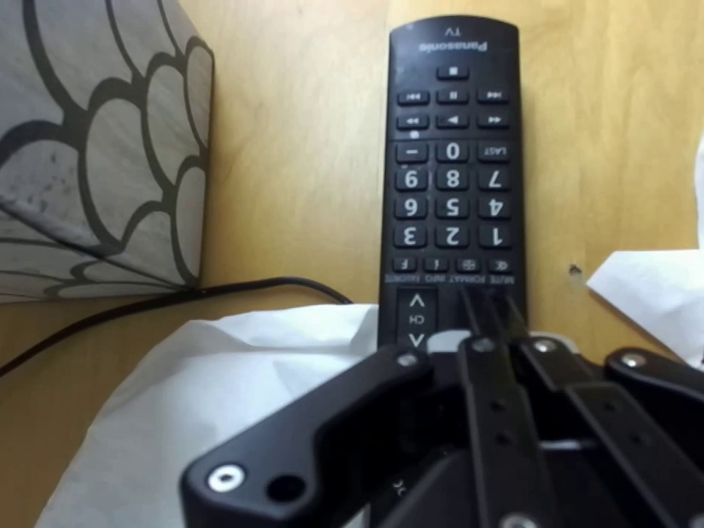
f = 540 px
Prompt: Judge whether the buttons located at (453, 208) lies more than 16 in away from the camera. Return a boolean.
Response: false

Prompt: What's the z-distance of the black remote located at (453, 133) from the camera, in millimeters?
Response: 197 mm

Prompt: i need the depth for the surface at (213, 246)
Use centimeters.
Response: 22.5 cm

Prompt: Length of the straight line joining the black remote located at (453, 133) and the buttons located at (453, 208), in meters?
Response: 0.030 m

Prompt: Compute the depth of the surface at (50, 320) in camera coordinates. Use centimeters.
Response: 22.6 cm

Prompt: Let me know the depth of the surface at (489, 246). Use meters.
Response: 0.181 m

